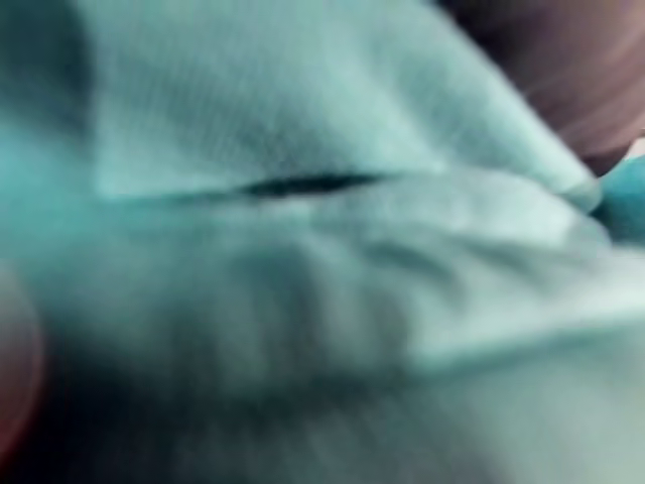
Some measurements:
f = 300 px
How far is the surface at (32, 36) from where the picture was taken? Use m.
0.088
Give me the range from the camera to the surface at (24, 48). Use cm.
8.3
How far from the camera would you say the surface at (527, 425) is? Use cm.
11.6
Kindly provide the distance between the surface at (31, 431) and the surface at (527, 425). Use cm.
14.8
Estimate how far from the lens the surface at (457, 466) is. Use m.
0.103
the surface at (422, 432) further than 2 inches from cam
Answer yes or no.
Yes
